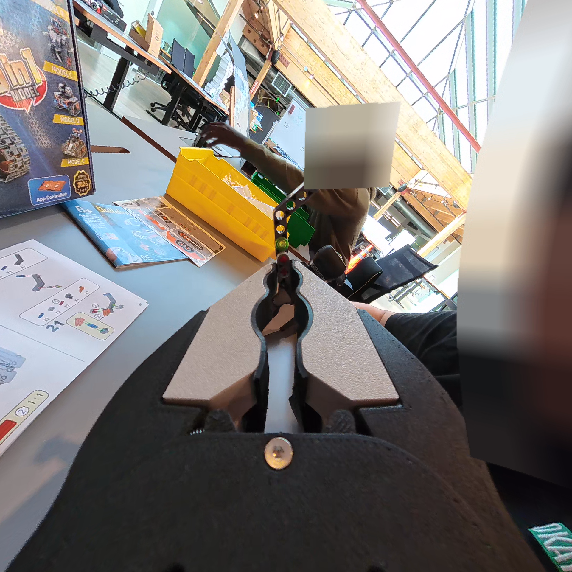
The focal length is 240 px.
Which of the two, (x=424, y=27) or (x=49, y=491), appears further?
(x=424, y=27)

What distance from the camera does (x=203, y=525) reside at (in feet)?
0.135

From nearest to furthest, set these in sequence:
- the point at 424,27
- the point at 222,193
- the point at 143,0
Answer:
the point at 222,193, the point at 143,0, the point at 424,27

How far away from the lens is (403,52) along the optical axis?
4.820 meters

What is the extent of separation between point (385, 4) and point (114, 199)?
768.3cm

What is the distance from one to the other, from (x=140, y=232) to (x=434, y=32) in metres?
7.681

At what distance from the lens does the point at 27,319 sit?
194mm

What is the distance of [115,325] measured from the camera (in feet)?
0.790

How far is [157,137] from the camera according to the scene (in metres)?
0.782

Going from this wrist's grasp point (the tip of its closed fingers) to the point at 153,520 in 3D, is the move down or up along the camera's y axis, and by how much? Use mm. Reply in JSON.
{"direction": "down", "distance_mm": 55}

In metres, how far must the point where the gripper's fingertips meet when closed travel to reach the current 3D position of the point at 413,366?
0.097

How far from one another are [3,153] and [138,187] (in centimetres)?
26.9

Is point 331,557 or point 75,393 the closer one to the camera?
point 331,557

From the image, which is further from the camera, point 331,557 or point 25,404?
point 25,404

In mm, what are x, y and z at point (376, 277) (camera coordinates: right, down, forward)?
(461, -43, 1219)

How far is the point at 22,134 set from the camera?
0.221 metres

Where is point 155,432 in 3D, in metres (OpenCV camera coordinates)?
(-0.031, 0.035, 0.057)

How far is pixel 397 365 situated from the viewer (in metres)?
0.073

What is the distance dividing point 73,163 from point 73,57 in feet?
0.343

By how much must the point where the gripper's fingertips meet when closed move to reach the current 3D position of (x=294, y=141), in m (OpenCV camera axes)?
(0.131, -2.124, 3.403)

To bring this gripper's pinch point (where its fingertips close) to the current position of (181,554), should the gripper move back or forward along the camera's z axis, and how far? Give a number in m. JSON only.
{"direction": "back", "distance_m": 0.114}

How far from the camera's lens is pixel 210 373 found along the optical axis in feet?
0.234

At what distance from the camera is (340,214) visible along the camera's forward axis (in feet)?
3.281

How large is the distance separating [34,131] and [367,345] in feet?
1.148

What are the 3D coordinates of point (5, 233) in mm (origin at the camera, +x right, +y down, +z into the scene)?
(-277, -52, 237)

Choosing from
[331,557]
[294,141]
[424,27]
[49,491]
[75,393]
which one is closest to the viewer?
[331,557]

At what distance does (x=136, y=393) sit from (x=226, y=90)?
21.276 ft
